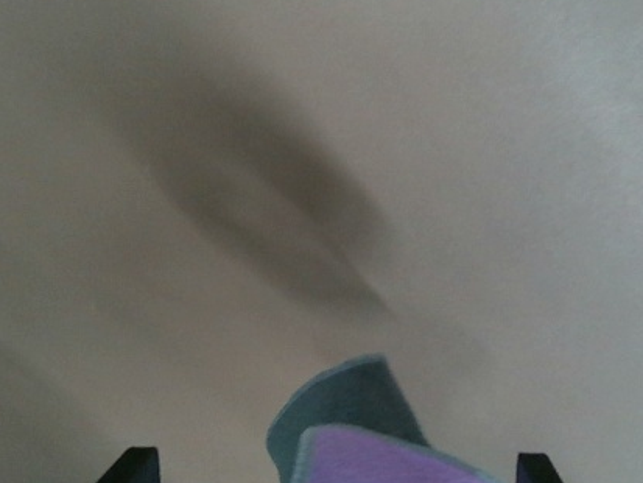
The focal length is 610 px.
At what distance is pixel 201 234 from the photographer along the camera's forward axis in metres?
0.417

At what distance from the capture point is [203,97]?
36.4 cm

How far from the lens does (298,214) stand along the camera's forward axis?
0.399 metres

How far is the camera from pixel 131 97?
0.370m

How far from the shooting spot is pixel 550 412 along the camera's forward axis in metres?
0.467

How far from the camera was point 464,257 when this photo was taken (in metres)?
0.402

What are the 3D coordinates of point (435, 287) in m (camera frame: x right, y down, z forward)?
(0.080, 0.032, 0.418)

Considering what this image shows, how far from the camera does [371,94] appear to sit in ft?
1.147

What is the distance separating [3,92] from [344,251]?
0.749ft

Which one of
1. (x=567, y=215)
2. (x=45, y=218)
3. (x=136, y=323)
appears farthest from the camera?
(x=136, y=323)

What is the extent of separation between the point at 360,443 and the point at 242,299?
24.6 centimetres

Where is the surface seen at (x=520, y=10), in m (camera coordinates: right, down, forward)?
(0.106, -0.123, 0.314)

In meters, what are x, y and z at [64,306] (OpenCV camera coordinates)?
(-0.191, 0.049, 0.467)

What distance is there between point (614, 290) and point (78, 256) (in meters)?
0.375

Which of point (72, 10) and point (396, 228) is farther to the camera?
point (396, 228)

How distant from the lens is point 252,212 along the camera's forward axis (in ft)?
1.322

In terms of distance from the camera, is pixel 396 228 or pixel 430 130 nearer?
pixel 430 130

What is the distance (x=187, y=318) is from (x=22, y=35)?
21.3 cm

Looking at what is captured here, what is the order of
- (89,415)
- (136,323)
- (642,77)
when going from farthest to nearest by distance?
(89,415)
(136,323)
(642,77)

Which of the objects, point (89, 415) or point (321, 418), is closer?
point (321, 418)

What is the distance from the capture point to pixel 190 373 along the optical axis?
492 mm

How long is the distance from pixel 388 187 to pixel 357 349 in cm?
14.0

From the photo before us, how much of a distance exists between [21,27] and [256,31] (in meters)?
0.133
